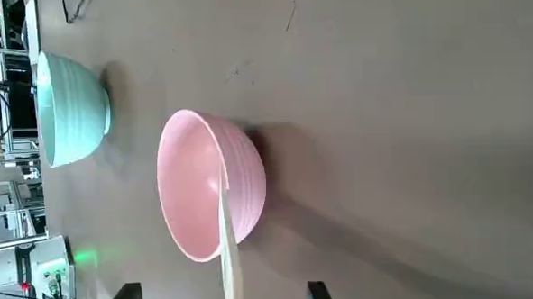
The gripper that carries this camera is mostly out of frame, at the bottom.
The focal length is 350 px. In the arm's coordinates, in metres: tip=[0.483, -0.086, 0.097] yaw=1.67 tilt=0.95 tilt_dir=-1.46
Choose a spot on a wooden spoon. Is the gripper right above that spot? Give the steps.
Wooden spoon: pixel (230, 260)
Where the gripper would land: (365, 243)
Error right in the image ≈ 0.006 m, ignoring height (the point only appears left of the landing spot because of the viewpoint)
Error up in the image ≈ 0.016 m, ignoring height (the point only appears below the landing spot because of the viewpoint)
Image right, in the arm's axes = (cos(yaw), sin(yaw)) = (cos(1.67), sin(1.67)) = (-0.099, 0.995)
Image up, in the arm's axes = (-sin(yaw), cos(yaw)) = (-0.995, -0.099)
Move = error right * image right + error up * image up = 0.006 * (-0.099, 0.995) + 0.016 * (-0.995, -0.099) = (-0.017, 0.004) m
Goal = tip + move = (0.483, -0.086) + (-0.017, 0.004) = (0.466, -0.082) m
Distance to move = sqrt((-0.017)^2 + 0.004^2) = 0.017 m
Lined up (within 0.02 m)? 0.017 < 0.02, so yes
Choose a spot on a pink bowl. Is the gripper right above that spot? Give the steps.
Pink bowl: pixel (210, 186)
Where the gripper would land: (365, 243)
Error right in the image ≈ -0.156 m
Error up in the image ≈ 0.015 m
Image right, in the arm's axes = (cos(yaw), sin(yaw)) = (cos(1.67), sin(1.67)) = (-0.099, 0.995)
Image up, in the arm's axes = (-sin(yaw), cos(yaw)) = (-0.995, -0.099)
Move = error right * image right + error up * image up = -0.156 * (-0.099, 0.995) + 0.015 * (-0.995, -0.099) = (0.001, -0.157) m
Goal = tip + move = (0.483, -0.086) + (0.001, -0.157) = (0.484, -0.243) m
Distance to move = sqrt(0.001^2 + (-0.157)^2) = 0.157 m
Lined up (within 0.02 m)? 0.157 >= 0.02, so no
